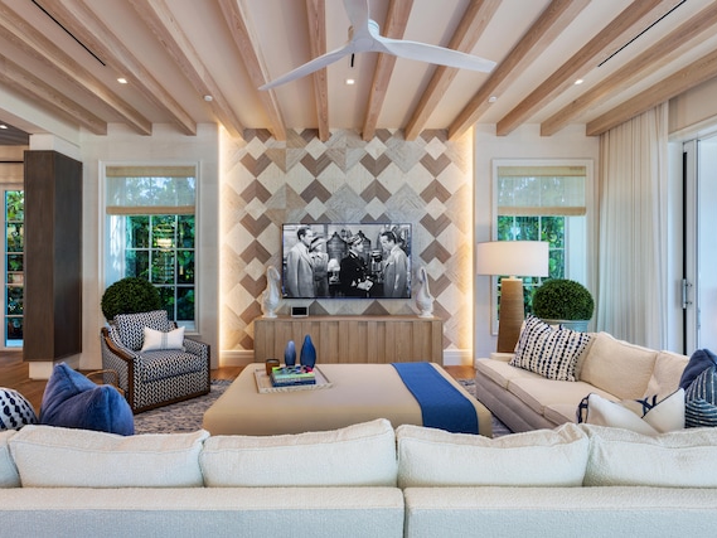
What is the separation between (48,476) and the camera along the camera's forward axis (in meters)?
1.03

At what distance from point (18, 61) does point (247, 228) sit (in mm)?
2442

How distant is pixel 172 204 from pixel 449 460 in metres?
4.69

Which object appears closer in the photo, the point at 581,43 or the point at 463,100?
the point at 581,43

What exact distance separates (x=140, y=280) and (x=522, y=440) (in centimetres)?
433

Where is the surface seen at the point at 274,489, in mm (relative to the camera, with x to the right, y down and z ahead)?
(-194, 508, 995)

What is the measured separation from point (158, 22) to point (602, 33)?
2.81 metres

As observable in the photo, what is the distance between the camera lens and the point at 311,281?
4.97 metres

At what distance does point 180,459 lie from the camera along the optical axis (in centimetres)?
105

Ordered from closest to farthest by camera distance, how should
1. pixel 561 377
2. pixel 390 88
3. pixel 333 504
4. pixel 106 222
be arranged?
pixel 333 504 → pixel 561 377 → pixel 390 88 → pixel 106 222

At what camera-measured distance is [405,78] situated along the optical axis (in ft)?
12.2

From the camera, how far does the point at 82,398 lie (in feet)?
4.43

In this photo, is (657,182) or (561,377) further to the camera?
(657,182)

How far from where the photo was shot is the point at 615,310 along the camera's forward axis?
456cm

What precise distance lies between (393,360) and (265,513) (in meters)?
3.76

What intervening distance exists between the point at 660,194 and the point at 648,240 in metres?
0.42

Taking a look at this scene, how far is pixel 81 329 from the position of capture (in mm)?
4855

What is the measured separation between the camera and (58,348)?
4.44 metres

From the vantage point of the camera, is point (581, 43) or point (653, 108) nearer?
point (581, 43)

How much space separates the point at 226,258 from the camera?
5.03 m

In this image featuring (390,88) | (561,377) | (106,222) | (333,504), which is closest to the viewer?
(333,504)

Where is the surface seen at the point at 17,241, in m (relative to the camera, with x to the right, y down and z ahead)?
(-4.59, -0.37, 5.81)

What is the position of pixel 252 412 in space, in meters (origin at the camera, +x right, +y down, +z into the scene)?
(-0.55, 0.75, 2.25)
